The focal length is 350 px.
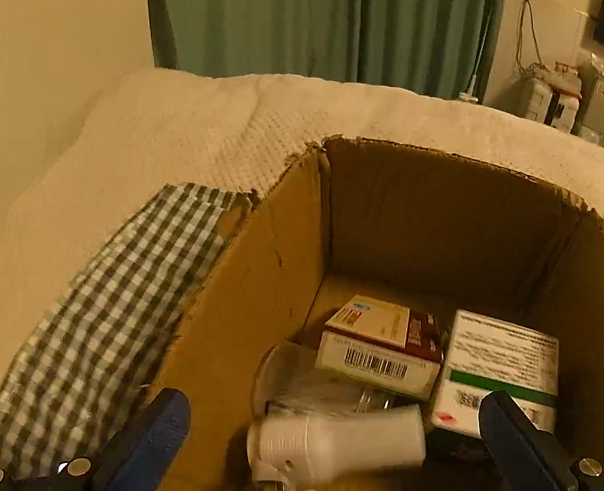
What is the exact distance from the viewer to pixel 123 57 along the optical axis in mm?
678

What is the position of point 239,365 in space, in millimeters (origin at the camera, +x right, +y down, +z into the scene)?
(-36, 67, 189)

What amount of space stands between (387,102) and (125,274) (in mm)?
439

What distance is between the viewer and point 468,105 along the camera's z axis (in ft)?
1.70

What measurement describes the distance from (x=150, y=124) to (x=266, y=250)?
0.44 meters

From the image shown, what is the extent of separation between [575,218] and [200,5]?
111.0cm

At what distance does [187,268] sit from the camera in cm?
32.3

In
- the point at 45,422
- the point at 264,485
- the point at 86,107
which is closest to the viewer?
the point at 264,485

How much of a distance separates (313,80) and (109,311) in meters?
0.51

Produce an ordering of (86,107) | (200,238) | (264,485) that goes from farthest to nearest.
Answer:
(86,107) → (200,238) → (264,485)

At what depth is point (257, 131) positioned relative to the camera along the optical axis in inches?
18.63

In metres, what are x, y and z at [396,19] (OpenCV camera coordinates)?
(0.532, -1.414, 1.787)

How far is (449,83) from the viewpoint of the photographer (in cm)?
189.4

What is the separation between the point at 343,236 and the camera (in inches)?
11.69

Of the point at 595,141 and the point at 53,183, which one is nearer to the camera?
the point at 53,183

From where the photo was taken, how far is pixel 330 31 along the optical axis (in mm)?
1779

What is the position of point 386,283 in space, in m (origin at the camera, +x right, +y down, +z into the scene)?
(0.077, 0.034, 0.312)

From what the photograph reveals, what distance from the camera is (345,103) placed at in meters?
0.51

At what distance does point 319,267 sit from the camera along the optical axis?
30.2 cm

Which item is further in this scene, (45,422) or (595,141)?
(595,141)

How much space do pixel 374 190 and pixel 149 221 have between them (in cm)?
23.1

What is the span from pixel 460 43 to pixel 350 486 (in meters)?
2.25

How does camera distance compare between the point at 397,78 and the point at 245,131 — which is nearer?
the point at 245,131
